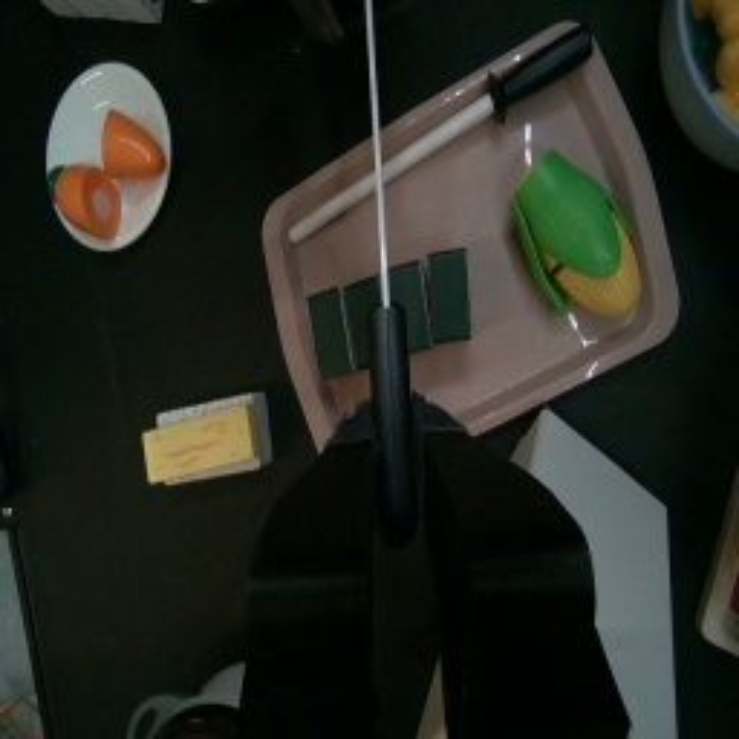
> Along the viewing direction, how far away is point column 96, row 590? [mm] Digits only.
324
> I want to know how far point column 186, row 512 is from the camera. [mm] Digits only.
310
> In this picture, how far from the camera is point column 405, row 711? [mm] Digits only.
282
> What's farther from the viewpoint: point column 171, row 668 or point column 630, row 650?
point column 171, row 668
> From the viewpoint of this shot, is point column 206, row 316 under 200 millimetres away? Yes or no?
no
